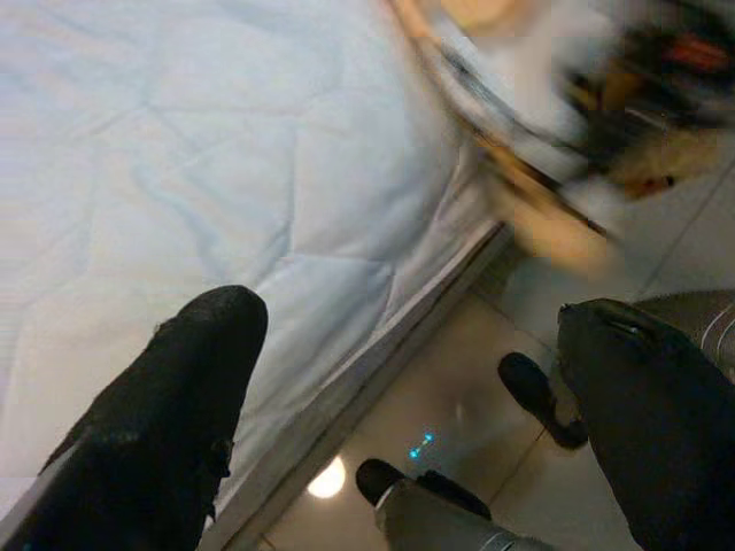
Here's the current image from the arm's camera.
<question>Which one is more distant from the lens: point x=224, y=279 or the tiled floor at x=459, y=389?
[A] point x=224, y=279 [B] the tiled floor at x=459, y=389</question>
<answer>B</answer>
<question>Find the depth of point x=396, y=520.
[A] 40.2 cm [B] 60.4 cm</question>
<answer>A</answer>
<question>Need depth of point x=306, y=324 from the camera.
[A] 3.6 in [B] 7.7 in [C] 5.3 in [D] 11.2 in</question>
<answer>D</answer>
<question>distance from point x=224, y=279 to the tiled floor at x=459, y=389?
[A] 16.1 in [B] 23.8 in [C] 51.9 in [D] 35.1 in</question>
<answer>B</answer>
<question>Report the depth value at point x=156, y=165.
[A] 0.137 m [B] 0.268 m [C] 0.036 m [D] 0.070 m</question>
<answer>B</answer>
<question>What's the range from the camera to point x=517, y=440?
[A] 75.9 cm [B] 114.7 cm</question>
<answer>A</answer>
